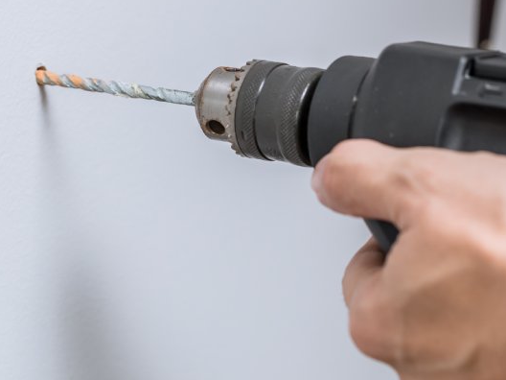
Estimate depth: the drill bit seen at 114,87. Somewhere near 26.2 in.
